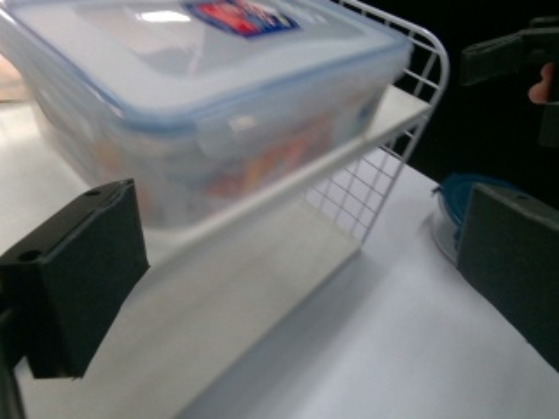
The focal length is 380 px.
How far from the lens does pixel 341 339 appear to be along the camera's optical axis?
378 mm

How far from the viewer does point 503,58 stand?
0.838 feet

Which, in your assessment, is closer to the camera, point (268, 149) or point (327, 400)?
point (268, 149)

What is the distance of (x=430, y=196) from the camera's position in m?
0.58

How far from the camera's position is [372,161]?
615 mm

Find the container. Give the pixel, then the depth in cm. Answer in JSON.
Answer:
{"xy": [194, 89], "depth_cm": 14.0}

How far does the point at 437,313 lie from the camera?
0.42 m

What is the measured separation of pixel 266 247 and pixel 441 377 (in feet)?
0.72

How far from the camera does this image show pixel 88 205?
8.2 cm

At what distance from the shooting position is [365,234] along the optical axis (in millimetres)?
456

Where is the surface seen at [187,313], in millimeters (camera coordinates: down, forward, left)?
(96, 348, 85)

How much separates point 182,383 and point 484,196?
0.940 feet

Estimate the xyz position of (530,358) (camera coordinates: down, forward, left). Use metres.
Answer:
(0.159, 0.402, -0.266)

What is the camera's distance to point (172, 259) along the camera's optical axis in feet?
0.54

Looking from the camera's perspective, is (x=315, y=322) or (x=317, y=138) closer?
(x=317, y=138)

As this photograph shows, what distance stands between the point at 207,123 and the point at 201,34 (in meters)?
0.07

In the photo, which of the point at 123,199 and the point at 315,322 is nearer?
the point at 123,199

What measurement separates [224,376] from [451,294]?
28.1 centimetres
